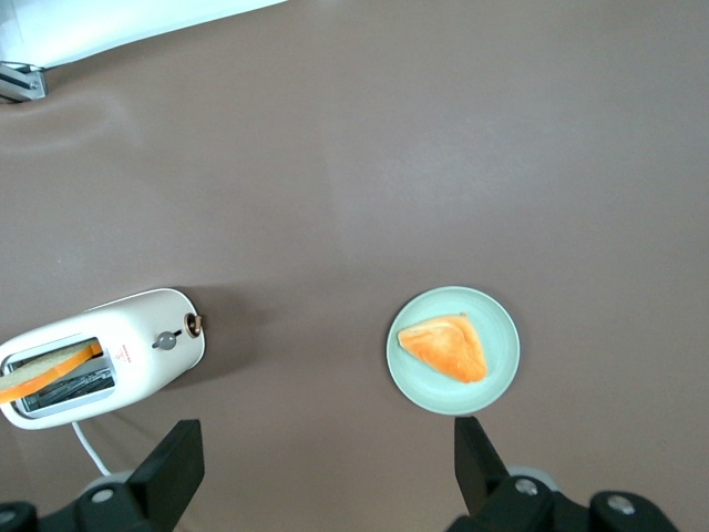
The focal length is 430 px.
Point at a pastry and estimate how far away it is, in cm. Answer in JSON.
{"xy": [445, 347], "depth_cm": 62.0}
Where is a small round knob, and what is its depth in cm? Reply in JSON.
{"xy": [196, 324], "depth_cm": 64.5}
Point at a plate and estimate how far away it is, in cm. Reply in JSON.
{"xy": [504, 334], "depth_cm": 65.0}
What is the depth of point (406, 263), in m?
0.66
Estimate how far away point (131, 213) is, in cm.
67.4
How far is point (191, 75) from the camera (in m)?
0.64
